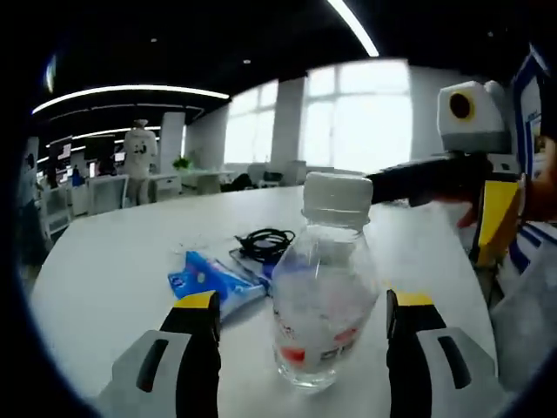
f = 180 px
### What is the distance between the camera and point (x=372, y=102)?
about 81.0 inches

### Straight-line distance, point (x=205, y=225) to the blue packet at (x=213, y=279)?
about 11.9 inches

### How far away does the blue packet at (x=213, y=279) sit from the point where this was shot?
about 8.9 inches

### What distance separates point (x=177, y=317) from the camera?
about 2.6 inches

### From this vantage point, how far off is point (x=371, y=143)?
about 87.2 inches

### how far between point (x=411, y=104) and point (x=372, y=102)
about 21.6 inches

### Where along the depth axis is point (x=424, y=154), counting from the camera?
about 71.5 inches

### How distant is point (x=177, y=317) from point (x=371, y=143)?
about 102.0 inches

